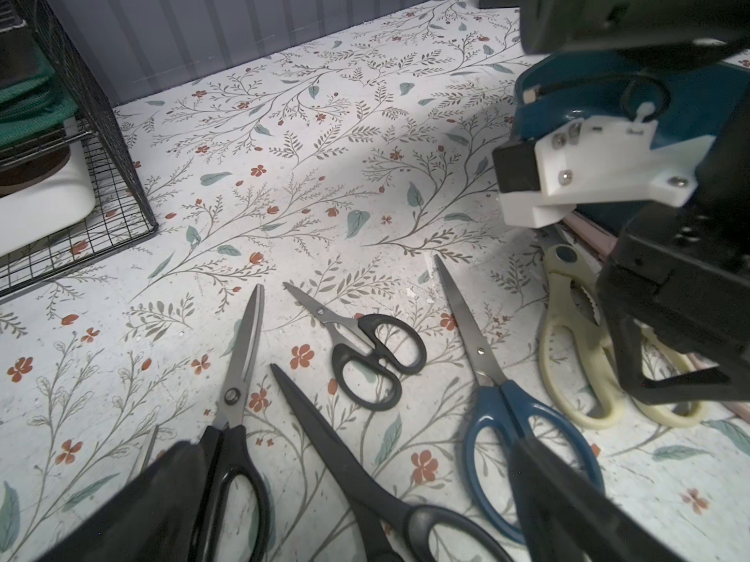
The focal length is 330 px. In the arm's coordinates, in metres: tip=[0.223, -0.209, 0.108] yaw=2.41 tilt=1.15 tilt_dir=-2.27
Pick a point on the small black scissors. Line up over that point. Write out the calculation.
Small black scissors: pixel (364, 327)
Where the gripper would land: (365, 495)
Error right in the image ≈ 0.001 m
Error up in the image ≈ 0.093 m
Image right, in the arm's axes = (cos(yaw), sin(yaw)) = (cos(2.41), sin(2.41)) = (-0.744, 0.668)
Image up, in the arm's axes = (-sin(yaw), cos(yaw)) = (-0.668, -0.744)
Move = error right × image right + error up × image up = 0.001 × (-0.744, 0.668) + 0.093 × (-0.668, -0.744) = (-0.063, -0.069) m
New position = tip + move = (0.223, -0.209) + (-0.063, -0.069) = (0.160, -0.278) m
Distance to move = √((-0.063)² + (-0.069)²) = 0.093 m
Lined up before moving (within 0.02 m)? 0.093 ≥ 0.02, so no
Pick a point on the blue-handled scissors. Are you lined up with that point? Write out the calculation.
Blue-handled scissors: pixel (505, 407)
Where the gripper would land: (365, 495)
Error right in the image ≈ 0.080 m
Error up in the image ≈ 0.038 m
Image right, in the arm's axes = (cos(yaw), sin(yaw)) = (cos(2.41), sin(2.41)) = (-0.744, 0.668)
Image up, in the arm's axes = (-sin(yaw), cos(yaw)) = (-0.668, -0.744)
Move = error right × image right + error up × image up = 0.080 × (-0.744, 0.668) + 0.038 × (-0.668, -0.744) = (-0.085, 0.025) m
New position = tip + move = (0.223, -0.209) + (-0.085, 0.025) = (0.138, -0.184) m
Distance to move = √((-0.085)² + 0.025²) = 0.089 m
Lined up (within 0.02 m)? 0.089 ≥ 0.02, so no
